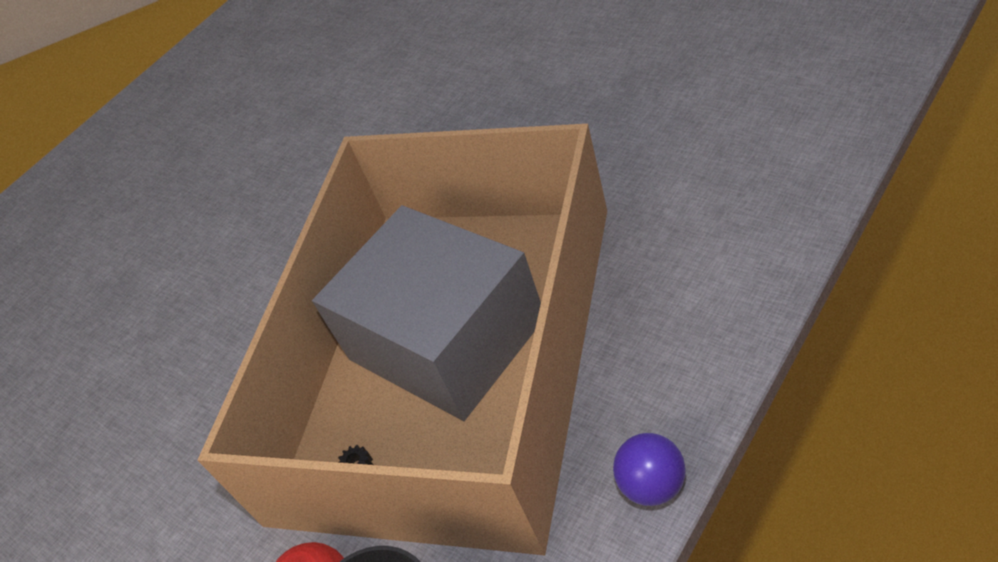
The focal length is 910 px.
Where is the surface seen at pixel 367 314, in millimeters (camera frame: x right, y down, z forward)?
(-117, 29, 803)

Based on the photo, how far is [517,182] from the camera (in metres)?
0.936

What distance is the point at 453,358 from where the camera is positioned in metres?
0.772

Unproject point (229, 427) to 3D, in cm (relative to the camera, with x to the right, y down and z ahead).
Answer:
(-22.2, 12.1, 74.5)

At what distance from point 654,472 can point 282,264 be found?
52.0 cm

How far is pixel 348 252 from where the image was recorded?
94.1 cm

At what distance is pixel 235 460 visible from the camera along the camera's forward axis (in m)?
0.707

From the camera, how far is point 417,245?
844 millimetres

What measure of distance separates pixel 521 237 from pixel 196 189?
0.463 m

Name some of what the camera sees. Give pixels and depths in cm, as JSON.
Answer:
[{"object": "ball", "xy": [649, 469], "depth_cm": 69.0}]

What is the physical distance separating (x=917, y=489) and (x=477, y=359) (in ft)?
3.532

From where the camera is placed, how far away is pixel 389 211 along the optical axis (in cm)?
101.5

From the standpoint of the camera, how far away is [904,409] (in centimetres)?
164.0

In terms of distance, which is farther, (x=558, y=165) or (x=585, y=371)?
(x=558, y=165)

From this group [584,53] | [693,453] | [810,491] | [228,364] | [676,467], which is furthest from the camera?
[810,491]

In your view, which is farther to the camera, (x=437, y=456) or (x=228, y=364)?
(x=228, y=364)

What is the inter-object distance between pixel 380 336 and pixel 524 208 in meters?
0.254

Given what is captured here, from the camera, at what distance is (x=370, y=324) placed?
0.794 metres
